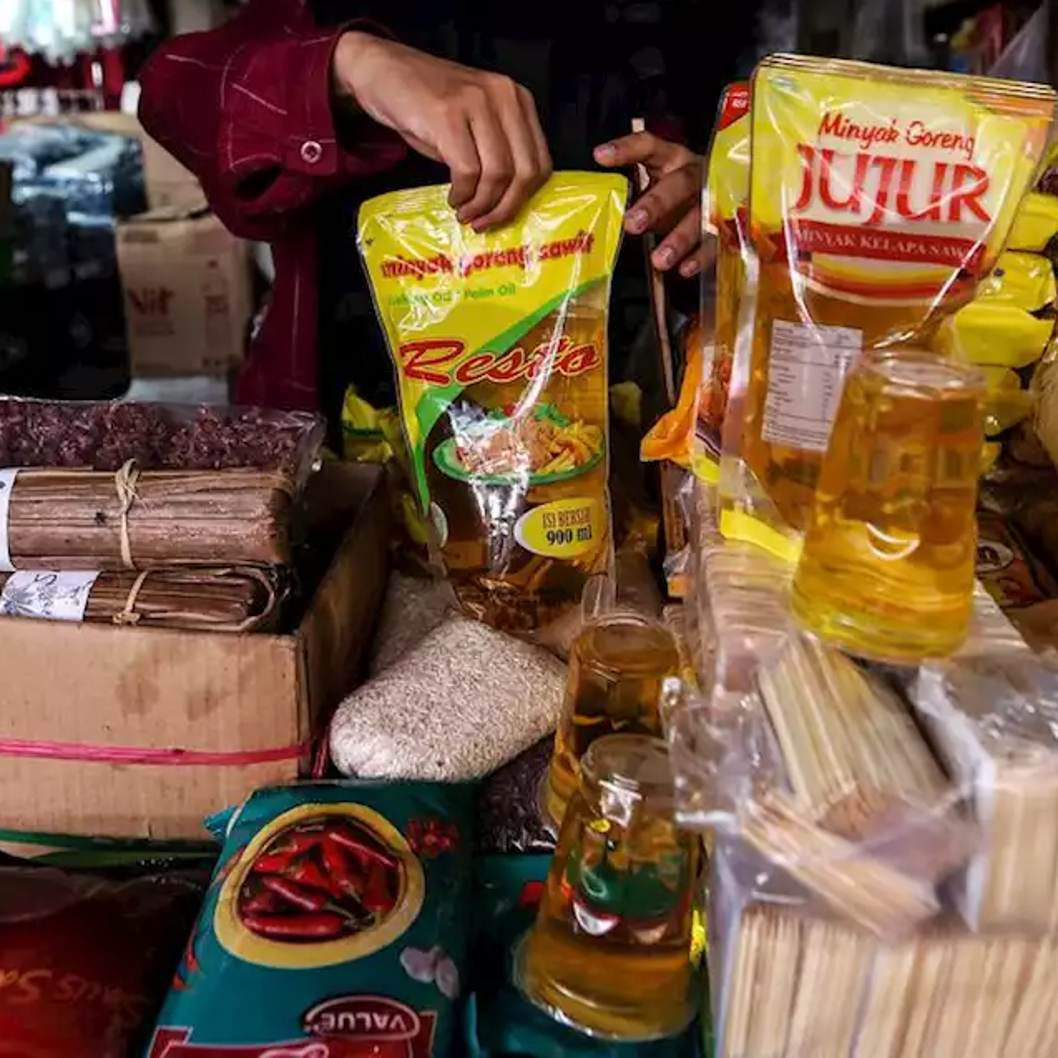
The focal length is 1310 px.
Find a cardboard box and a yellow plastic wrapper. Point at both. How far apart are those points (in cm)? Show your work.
Cardboard box: at (19, 681), depth ~ 74.1 cm
Yellow plastic wrapper: at (859, 248), depth ~ 62.3 cm
Difference in the image plane ~ 50.2 cm
Depth difference = 74.1 - 62.3 = 11.8 cm
Straight-line distance = sqrt(difference in the image plane**2 + depth difference**2) = sqrt(50.2**2 + 11.8**2) = 51.6 cm
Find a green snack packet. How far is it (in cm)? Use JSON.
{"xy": [329, 927], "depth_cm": 60.9}
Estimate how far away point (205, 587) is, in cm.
74.3
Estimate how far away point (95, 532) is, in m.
0.74
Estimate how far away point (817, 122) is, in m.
0.62
